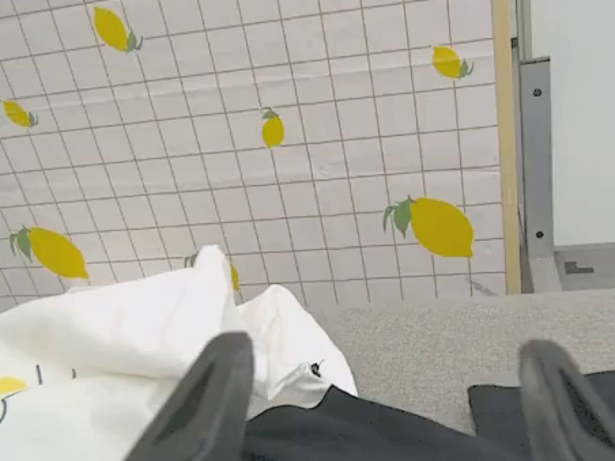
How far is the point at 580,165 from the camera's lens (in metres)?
0.94

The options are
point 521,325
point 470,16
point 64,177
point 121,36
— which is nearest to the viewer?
point 521,325

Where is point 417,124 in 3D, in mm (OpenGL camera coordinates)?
(129, 124, -795)

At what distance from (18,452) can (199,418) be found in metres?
0.22

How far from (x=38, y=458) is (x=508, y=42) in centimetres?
63.8

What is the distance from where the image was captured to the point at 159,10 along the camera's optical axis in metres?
0.82

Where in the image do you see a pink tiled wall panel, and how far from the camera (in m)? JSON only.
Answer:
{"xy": [102, 148], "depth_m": 0.920}

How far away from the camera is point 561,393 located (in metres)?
0.09

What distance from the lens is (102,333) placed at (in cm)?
29.5

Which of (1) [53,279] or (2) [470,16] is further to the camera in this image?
(1) [53,279]

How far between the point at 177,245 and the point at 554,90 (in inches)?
22.02

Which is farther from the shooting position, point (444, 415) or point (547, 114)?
point (547, 114)

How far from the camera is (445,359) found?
1.083 ft

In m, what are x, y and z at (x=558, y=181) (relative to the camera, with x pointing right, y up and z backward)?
(0.363, 0.071, -0.957)

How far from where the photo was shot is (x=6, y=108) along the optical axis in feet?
3.05

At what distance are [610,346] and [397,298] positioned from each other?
57.2cm

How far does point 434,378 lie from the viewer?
1.043 feet

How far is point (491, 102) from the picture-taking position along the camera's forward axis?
2.505 feet
